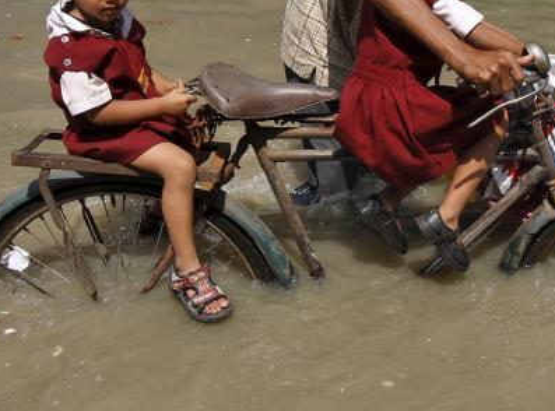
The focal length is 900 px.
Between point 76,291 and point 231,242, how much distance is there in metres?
0.58

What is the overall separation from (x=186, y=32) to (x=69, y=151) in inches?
131

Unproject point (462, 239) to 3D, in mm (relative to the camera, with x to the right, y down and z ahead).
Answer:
(612, 114, 2949)

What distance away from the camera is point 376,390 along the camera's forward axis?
269cm

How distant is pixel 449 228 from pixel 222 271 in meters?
0.83

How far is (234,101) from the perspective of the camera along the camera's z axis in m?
2.77

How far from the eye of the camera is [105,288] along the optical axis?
3253 mm

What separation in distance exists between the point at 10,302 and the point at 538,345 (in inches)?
69.1

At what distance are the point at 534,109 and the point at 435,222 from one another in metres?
0.49

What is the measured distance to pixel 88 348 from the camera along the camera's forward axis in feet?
9.76

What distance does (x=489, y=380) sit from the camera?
2686 mm

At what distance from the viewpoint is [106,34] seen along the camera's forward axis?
9.15 feet

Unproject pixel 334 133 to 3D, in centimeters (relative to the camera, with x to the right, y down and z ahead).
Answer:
(19, -23, 290)

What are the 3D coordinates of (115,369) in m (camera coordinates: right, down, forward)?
(-0.48, 0.49, 2.87)

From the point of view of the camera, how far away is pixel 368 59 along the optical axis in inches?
109

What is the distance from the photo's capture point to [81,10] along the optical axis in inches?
108

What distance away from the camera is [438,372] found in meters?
2.75

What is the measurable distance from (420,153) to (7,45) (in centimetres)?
398
